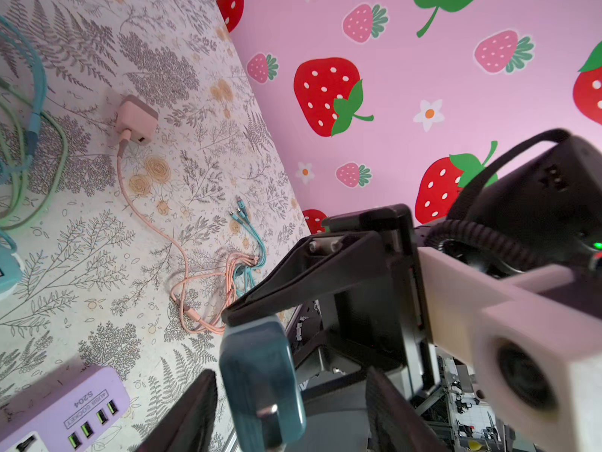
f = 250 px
**Question:** Depth reading at the purple power strip near (61, 426)?
[A] 0.209 m
[B] 0.302 m
**Answer:** A

**Question:** What is the lateral distance, with direction, from the gripper tips to the purple power strip near (61, 426)?
[A] 0.194 m to the right
[B] 0.194 m to the left
**Answer:** B

